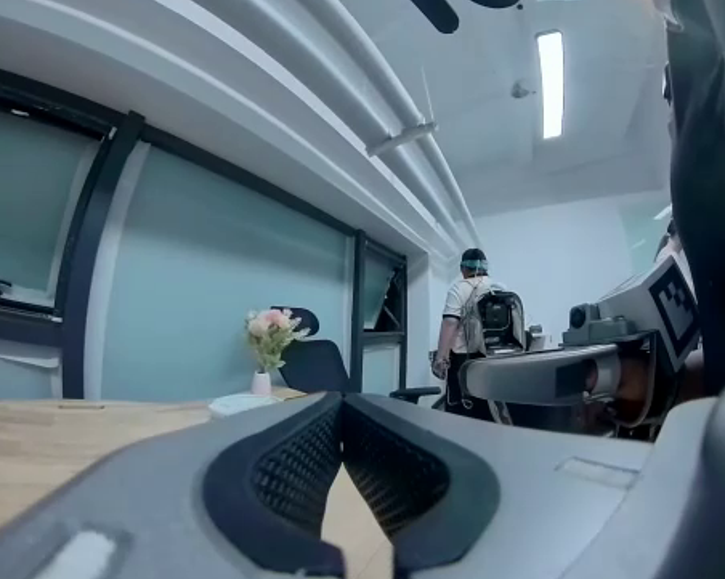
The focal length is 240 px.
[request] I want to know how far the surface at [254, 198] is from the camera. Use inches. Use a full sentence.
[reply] The surface at [254, 198] is at a depth of 48.6 inches.
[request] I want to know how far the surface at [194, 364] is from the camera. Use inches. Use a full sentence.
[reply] The surface at [194, 364] is at a depth of 36.5 inches.
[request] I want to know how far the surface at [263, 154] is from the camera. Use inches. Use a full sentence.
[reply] The surface at [263, 154] is at a depth of 39.4 inches.
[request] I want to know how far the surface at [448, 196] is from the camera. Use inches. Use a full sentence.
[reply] The surface at [448, 196] is at a depth of 71.8 inches.
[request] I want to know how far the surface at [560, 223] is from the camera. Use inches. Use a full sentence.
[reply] The surface at [560, 223] is at a depth of 101.3 inches.
